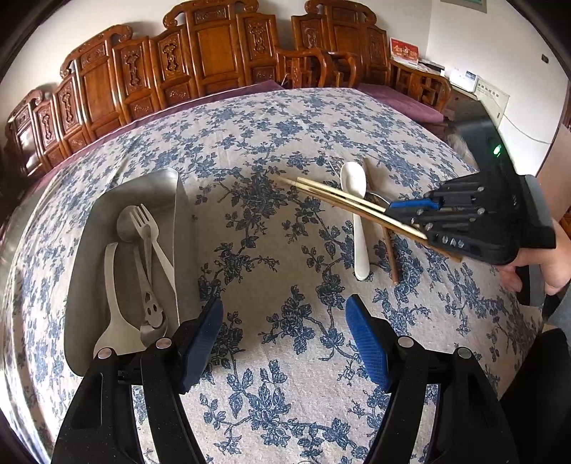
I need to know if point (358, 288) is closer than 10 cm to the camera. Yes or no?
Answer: No.
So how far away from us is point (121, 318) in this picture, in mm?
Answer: 150
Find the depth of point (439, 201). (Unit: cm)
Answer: 17.9
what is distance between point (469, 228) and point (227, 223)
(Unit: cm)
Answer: 22.8
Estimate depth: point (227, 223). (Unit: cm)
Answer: 23.1
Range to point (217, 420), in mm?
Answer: 118
